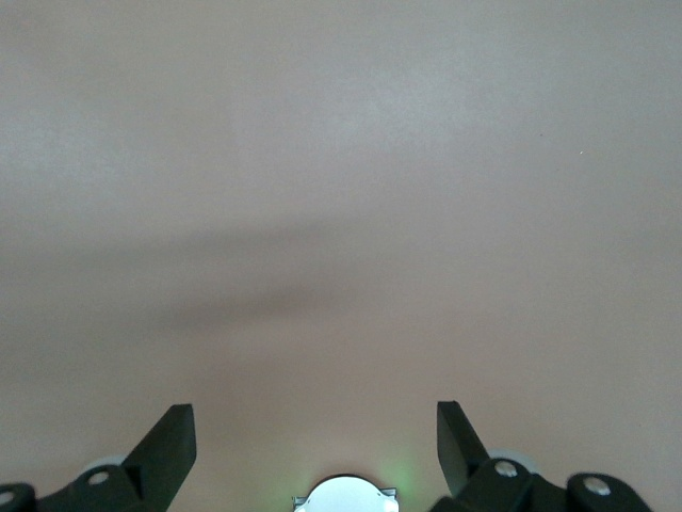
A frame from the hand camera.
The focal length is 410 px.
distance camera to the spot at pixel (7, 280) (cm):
65
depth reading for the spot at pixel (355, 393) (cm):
70
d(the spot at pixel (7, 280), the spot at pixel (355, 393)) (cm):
59
